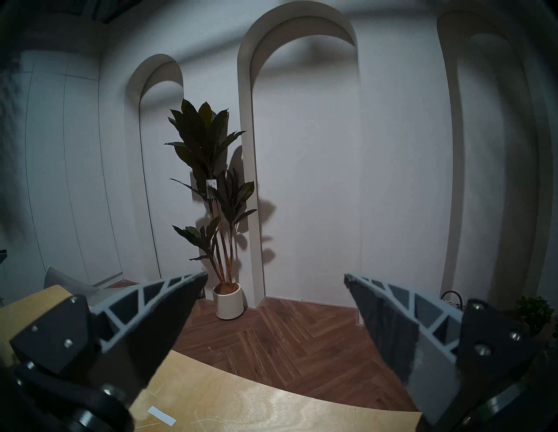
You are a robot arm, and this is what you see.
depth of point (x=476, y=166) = 1125 millimetres
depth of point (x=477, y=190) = 1146 millimetres
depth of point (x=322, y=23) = 1281 millimetres
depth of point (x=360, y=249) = 1480 millimetres
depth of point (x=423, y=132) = 1066 millimetres
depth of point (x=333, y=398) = 855 millimetres
